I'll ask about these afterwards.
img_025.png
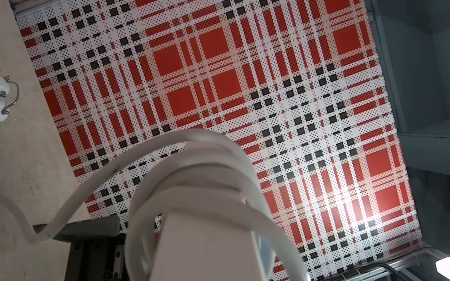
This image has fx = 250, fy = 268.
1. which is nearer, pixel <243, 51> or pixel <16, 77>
pixel <16, 77>
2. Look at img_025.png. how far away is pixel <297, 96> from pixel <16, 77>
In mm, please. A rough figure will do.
around 726 millimetres
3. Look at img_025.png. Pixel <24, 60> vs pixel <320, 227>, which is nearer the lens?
pixel <24, 60>
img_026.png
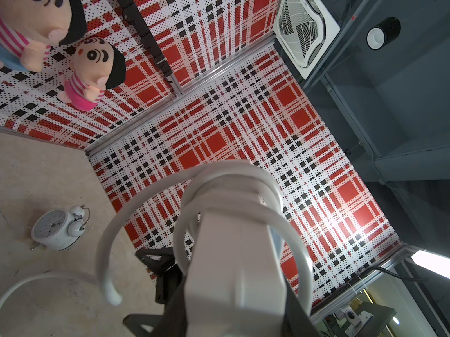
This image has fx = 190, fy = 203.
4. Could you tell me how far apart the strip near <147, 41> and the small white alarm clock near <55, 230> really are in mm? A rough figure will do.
around 484 millimetres
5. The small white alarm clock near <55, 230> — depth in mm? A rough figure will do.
around 440 millimetres
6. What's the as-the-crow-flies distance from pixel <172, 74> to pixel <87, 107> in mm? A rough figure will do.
around 294 millimetres
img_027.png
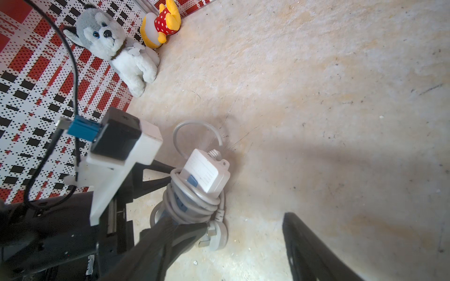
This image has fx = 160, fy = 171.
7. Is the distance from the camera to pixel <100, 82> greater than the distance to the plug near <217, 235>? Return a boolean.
true
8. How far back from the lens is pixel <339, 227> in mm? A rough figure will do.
around 155 millimetres
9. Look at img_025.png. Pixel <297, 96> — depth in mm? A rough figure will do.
around 784 millimetres
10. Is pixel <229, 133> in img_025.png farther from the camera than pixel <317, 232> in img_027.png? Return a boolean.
true
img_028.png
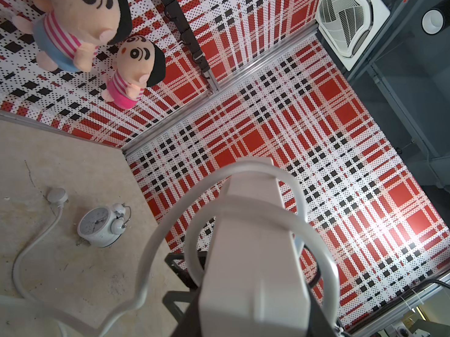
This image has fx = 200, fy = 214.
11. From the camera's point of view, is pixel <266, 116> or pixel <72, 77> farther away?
pixel <266, 116>
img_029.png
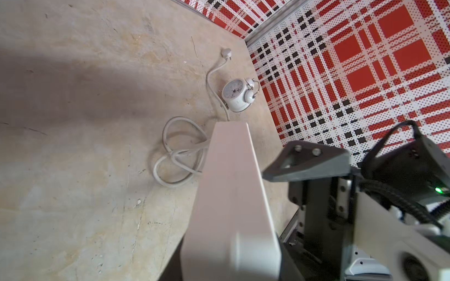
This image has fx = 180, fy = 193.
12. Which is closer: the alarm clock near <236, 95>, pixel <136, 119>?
pixel <136, 119>
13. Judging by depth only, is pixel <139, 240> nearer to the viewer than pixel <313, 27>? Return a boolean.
true
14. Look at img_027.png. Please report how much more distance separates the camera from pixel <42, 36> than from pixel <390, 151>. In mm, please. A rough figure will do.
around 318 millimetres
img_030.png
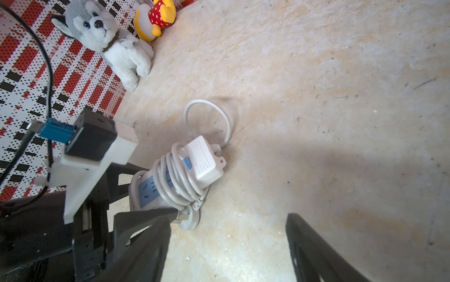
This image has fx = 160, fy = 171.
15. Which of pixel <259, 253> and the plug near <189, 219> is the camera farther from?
the plug near <189, 219>
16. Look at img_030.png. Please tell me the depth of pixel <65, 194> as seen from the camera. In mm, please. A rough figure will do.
around 161 millimetres
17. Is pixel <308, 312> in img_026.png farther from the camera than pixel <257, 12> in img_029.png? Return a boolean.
false
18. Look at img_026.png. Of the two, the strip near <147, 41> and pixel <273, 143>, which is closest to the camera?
the strip near <147, 41>
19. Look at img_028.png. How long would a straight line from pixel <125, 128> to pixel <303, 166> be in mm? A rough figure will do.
around 712 millimetres
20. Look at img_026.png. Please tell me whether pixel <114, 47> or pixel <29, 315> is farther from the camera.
pixel <114, 47>
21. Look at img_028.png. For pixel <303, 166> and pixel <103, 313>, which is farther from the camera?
pixel <303, 166>
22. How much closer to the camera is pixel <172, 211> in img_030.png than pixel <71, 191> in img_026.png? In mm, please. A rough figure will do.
423 millimetres
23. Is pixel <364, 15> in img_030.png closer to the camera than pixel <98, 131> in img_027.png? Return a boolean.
false
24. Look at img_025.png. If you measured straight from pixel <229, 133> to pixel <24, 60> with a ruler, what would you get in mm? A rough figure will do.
around 559 millimetres
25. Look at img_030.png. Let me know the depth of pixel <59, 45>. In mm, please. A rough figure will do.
around 499 millimetres
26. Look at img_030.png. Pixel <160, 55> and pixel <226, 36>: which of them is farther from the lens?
pixel <160, 55>
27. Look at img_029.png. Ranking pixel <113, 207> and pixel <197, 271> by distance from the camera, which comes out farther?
pixel <113, 207>
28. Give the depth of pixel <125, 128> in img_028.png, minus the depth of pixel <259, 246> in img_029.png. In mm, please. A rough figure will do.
791 millimetres
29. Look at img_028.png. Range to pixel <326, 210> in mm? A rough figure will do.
around 764 millimetres
